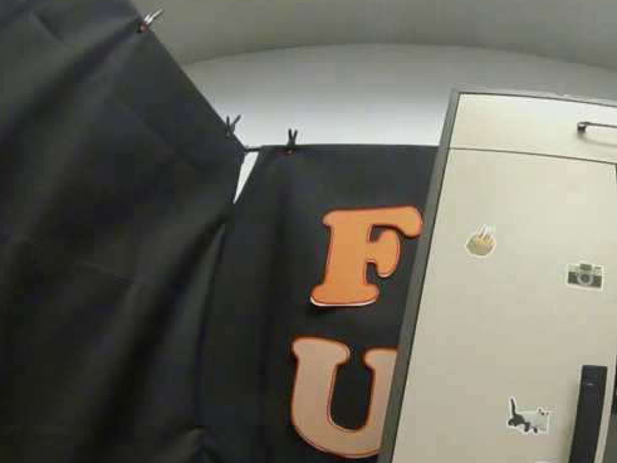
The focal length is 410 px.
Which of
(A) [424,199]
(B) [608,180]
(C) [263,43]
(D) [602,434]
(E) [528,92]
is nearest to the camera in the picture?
(D) [602,434]

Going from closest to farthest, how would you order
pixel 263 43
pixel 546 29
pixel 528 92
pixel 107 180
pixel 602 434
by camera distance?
pixel 602 434 → pixel 528 92 → pixel 107 180 → pixel 546 29 → pixel 263 43

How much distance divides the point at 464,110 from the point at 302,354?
2.390 ft

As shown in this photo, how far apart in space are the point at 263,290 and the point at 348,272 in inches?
9.84

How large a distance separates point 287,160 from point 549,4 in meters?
1.624

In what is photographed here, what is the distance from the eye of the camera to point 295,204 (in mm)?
1186

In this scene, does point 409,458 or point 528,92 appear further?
point 528,92

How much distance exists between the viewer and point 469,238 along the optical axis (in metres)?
0.494

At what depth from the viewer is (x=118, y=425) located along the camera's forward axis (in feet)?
2.398

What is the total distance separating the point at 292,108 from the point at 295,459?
1.919 metres

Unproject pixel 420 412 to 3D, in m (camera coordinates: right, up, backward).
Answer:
(0.121, -0.236, -0.408)

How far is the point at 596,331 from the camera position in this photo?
0.365 metres

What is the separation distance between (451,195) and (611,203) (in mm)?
230

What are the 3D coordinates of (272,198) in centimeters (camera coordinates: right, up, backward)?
(-11.2, 11.4, -121.1)

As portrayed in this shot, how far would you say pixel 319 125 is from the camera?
6.675 feet

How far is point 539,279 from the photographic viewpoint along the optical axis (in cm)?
42.7

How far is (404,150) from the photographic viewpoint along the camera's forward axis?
1151mm

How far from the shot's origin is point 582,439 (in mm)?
288

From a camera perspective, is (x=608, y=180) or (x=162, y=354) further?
(x=162, y=354)

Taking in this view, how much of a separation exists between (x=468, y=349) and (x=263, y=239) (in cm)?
80.0

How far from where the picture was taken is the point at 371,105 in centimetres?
197.7

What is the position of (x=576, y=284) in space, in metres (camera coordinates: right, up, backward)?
(0.321, -0.065, -0.404)
